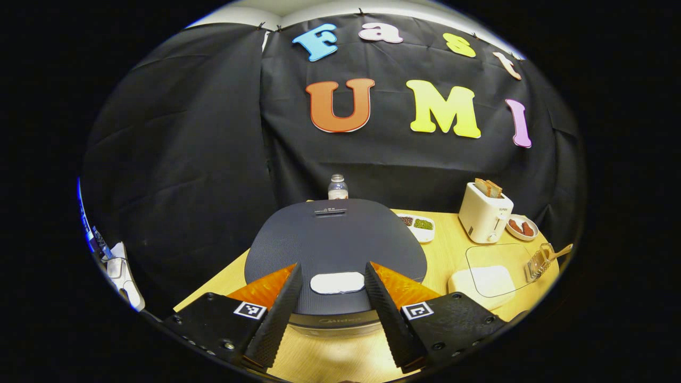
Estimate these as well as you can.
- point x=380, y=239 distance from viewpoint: 19.4 centimetres.
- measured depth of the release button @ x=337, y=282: 13.4 centimetres.
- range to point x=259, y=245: 18.5 centimetres.
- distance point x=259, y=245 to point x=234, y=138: 69.5 centimetres.
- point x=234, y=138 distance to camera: 63.9 centimetres.
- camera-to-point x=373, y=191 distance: 74.4 centimetres.
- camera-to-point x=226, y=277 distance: 30.3 centimetres.
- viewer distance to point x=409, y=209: 72.7 centimetres.
